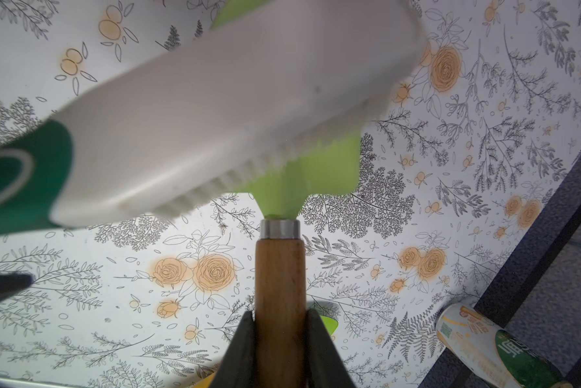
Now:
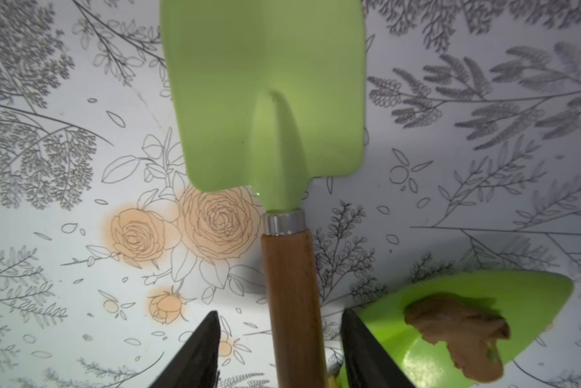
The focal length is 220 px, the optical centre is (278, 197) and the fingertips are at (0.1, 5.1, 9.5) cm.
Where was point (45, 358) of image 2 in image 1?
[67, 330]
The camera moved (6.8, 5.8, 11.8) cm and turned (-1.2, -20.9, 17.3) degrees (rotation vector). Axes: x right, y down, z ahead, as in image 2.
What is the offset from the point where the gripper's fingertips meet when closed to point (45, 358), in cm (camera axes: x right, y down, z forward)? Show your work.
Match in image 1: (67, 330)
Lens distortion: small
With the camera's turn undone = (67, 330) rotated by (1.2, 20.9, -17.3) degrees = (221, 334)
Parallax in x = 221 - 45 = 176 px
Pixels from centre = 221 - 278 = -57 px
Depth = (focal length × move right - pixels from centre × move ahead) / parallax = (220 × 6.8 - (-57) × 11.8) / 176 = (1496 - (-672.6)) / 176 = 2168.6 / 176 = 12.3 cm
Right of the camera ≈ -13.1 cm
Down from the camera ≈ 8.4 cm
Offset = (right, down, depth) - fingertips = (-13.1, 8.4, 12.3) - (0.1, 5.1, 9.5) = (-13.2, 3.3, 2.8) cm
If I closed now, would that point be between the fingertips? no
